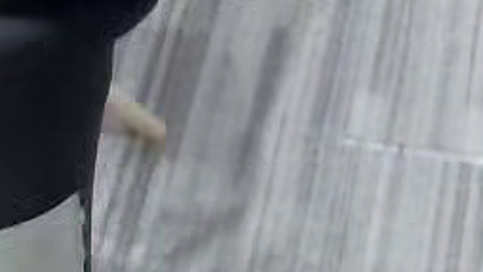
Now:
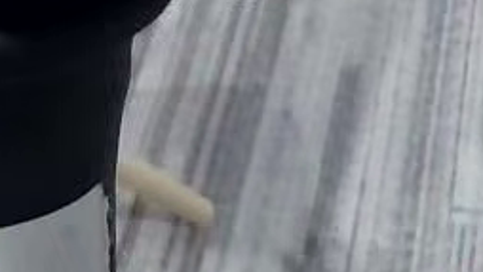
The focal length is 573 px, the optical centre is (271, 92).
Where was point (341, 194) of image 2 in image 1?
[267, 122]
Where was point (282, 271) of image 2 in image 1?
[221, 176]
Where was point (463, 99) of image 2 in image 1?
[359, 60]
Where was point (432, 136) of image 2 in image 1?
[336, 84]
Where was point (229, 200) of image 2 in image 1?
[178, 122]
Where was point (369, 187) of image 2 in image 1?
[289, 118]
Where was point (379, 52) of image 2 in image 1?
[301, 16]
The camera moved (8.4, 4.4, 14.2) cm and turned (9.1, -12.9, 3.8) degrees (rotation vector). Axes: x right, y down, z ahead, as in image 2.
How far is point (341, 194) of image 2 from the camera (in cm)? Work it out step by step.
Match in image 1: (267, 122)
Lens distortion: small
Without the rotation = (267, 122) rotated by (-9.1, 12.9, -3.8) degrees = (405, 213)
Parallax in x = 405 - 341 = 64 px
Pixels from centre = 405 - 271 = 134 px
Depth = (focal length * move right - pixels from centre * move ahead) / parallax = (573 * 8.4 - 134 * 14.2) / 64 = (4813.2 - 1902.8) / 64 = 2910.4 / 64 = 45.5 cm
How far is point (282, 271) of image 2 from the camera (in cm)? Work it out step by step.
Match in image 1: (221, 176)
Lens distortion: small
Without the rotation = (221, 176) rotated by (-9.1, 12.9, -3.8) degrees = (360, 272)
Parallax in x = 360 - 282 = 78 px
Pixels from centre = 360 - 271 = 89 px
Depth = (focal length * move right - pixels from centre * move ahead) / parallax = (573 * 8.4 - 89 * 14.2) / 78 = (4813.2 - 1263.8) / 78 = 3549.4 / 78 = 45.5 cm
